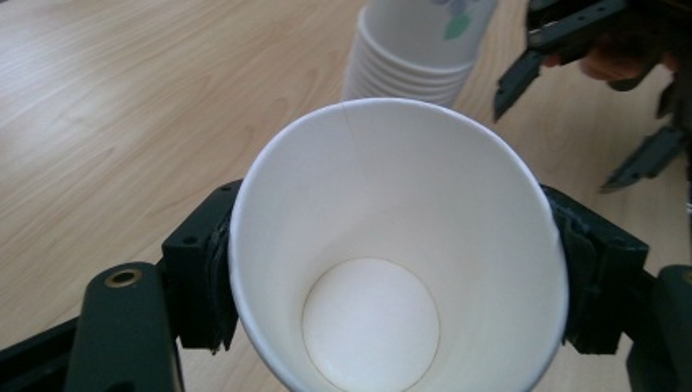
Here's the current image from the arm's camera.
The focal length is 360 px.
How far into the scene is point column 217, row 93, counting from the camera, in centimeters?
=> 28.6 cm
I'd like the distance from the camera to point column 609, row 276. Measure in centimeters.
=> 6.8 cm
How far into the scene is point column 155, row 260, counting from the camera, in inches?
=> 8.1 in
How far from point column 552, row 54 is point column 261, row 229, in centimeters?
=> 21.0 cm
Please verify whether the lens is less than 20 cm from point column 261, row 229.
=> Yes
